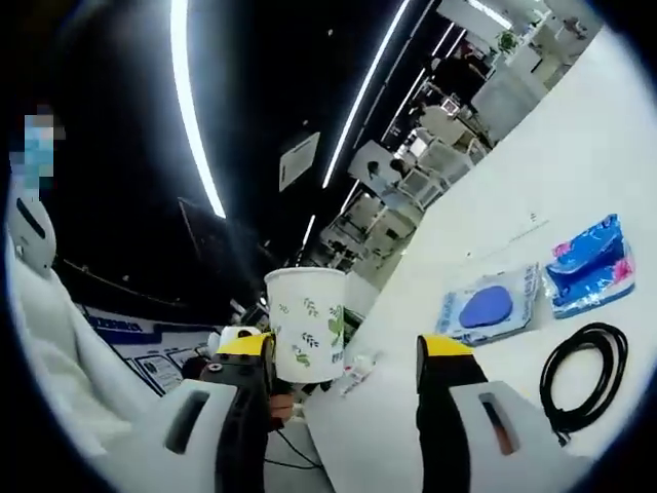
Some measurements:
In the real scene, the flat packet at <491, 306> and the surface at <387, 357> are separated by 29.8 cm, point to point.
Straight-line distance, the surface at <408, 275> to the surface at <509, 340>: 57.2 cm.
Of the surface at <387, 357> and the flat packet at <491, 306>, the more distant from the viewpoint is the surface at <387, 357>.
